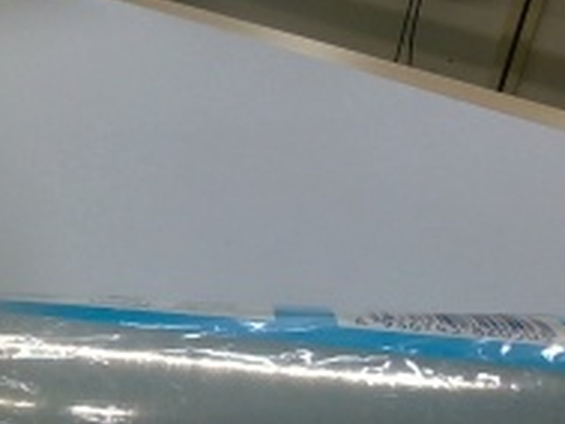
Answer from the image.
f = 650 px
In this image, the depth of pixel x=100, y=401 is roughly 12.4 centimetres.
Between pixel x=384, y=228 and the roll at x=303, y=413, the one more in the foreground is the roll at x=303, y=413.
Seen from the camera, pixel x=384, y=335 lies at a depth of 14.9 centimetres.
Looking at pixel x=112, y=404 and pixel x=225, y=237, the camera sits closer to pixel x=112, y=404.
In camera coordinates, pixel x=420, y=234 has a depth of 30.5 centimetres.
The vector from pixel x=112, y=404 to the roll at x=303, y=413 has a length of 3.7 centimetres.
